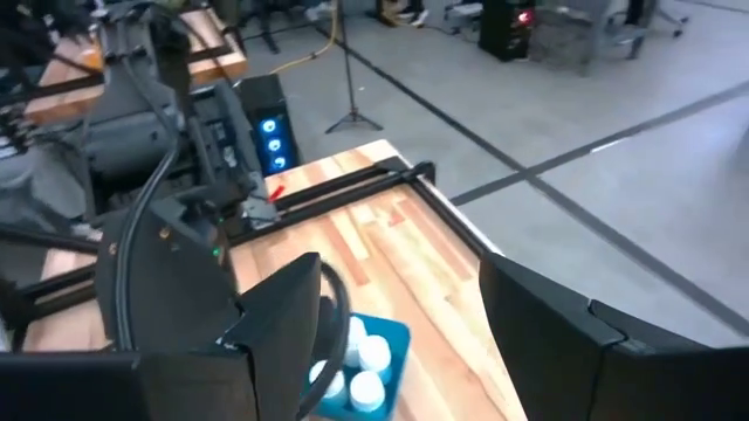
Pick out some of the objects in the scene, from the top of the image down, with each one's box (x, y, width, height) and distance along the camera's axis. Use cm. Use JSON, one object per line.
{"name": "black tripod stand", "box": [325, 0, 58, 134], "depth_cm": 289.8}
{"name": "office chair", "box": [529, 0, 124, 76], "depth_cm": 326.3}
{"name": "black computer tower", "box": [479, 0, 57, 62], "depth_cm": 331.7}
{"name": "office chair", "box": [609, 0, 80, 39], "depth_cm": 358.0}
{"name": "black computer tower", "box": [235, 74, 67, 103], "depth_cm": 203.1}
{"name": "blue tray", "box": [314, 313, 97, 108], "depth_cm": 49.9}
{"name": "white bottle", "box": [358, 336, 34, 49], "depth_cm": 46.7}
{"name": "white bottle", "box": [309, 360, 39, 46], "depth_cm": 45.0}
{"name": "white bottle", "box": [350, 371, 35, 43], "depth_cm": 43.7}

